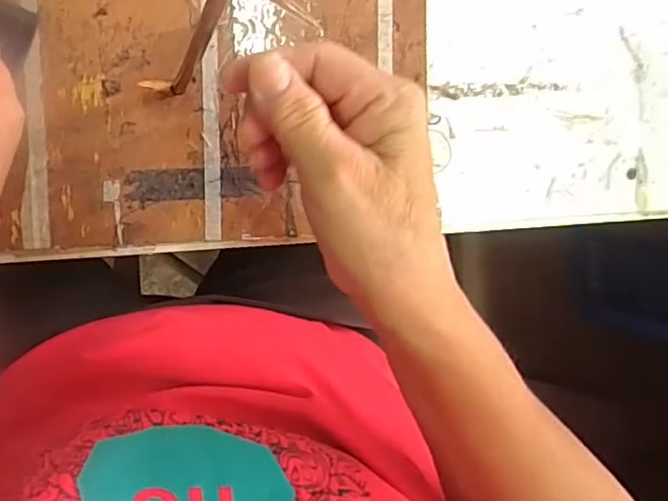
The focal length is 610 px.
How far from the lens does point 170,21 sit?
325mm

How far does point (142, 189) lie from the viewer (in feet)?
1.097

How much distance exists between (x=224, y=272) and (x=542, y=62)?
27.0cm

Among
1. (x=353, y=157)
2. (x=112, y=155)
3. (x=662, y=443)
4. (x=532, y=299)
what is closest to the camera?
(x=353, y=157)

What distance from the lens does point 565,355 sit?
1167 millimetres

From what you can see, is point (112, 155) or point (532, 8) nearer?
point (112, 155)

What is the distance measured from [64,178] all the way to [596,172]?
1.121ft

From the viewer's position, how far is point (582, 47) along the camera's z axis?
425 mm

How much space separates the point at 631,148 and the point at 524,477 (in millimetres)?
253

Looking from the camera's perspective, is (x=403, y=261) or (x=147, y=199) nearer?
(x=403, y=261)

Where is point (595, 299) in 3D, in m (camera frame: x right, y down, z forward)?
(0.404, 0.069, 1.084)

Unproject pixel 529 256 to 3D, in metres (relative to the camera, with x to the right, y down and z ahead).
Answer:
(0.344, 0.002, 1.208)

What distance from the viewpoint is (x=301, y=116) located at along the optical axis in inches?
8.73

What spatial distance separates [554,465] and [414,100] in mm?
169

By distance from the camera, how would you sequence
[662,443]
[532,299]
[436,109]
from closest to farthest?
[436,109] → [662,443] → [532,299]

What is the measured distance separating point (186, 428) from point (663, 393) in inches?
34.39

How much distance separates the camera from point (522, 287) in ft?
4.020

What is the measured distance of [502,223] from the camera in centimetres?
42.7

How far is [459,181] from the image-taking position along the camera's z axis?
41.0cm

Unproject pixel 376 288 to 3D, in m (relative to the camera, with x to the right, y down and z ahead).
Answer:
(0.014, 0.013, 0.235)

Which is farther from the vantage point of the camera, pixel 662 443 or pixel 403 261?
pixel 662 443

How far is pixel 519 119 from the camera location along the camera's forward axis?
1.371 feet

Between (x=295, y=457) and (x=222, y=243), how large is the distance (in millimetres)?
129
